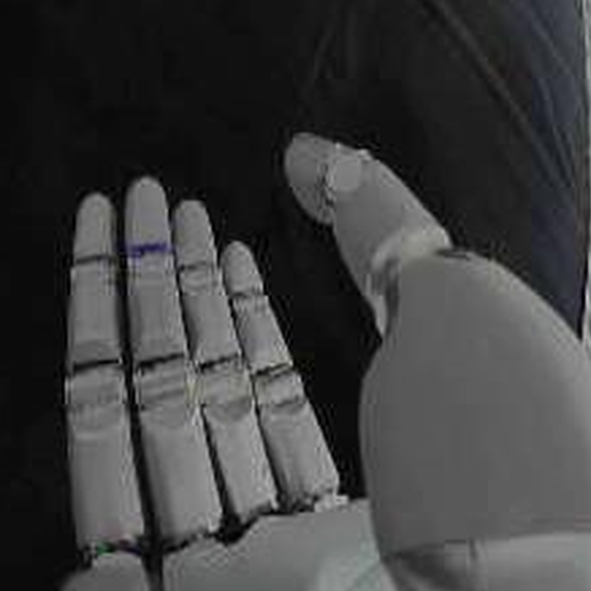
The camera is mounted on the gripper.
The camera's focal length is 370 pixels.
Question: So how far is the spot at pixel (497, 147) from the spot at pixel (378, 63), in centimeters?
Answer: It's about 51.5 centimeters.

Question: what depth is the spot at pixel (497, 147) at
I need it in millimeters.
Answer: That's 1029 millimeters.

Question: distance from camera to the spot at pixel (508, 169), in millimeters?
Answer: 1054 millimeters, roughly.

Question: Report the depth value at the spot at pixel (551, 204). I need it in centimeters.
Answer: I'd say 120.4 centimeters.

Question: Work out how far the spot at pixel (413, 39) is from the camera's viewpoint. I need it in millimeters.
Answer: 858 millimeters from the camera.

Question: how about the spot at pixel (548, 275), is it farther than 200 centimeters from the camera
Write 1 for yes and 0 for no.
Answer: 0

